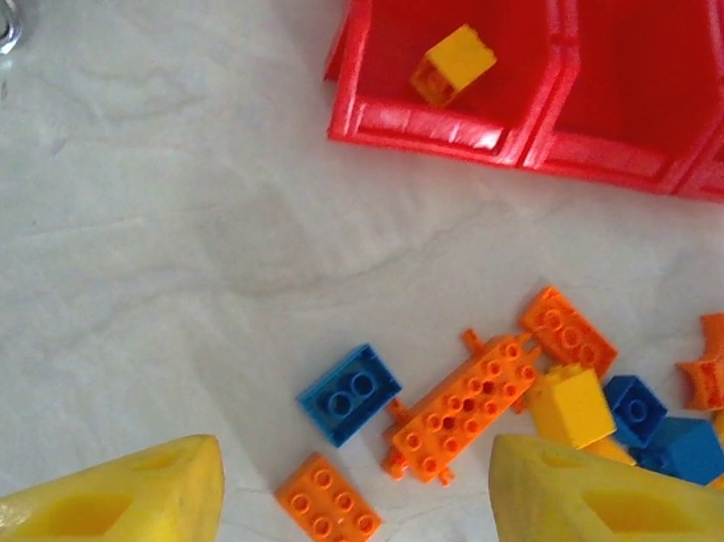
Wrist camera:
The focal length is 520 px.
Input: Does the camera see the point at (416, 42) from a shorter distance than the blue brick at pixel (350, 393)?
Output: Nope.
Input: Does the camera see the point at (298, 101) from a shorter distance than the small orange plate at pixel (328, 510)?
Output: Nope.
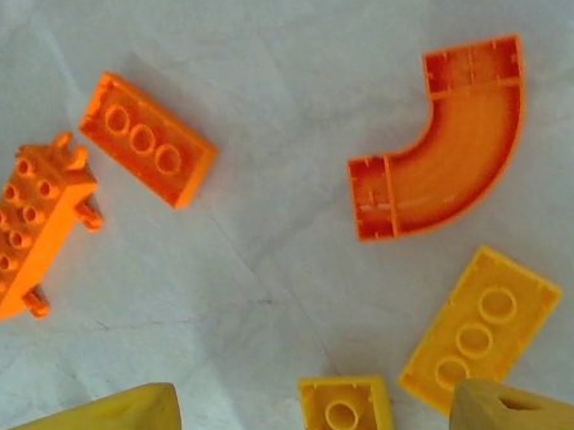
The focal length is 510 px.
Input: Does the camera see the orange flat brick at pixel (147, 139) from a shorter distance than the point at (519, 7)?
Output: Nope.
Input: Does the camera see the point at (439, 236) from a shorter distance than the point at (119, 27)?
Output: Yep.
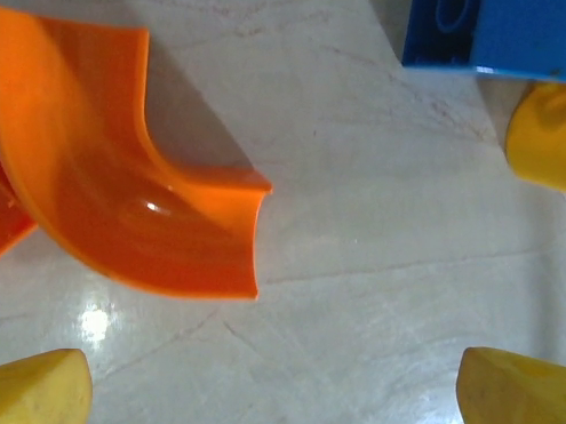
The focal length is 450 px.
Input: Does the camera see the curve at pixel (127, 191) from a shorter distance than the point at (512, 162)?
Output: Yep.
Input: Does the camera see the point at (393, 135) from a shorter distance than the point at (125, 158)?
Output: Nope.
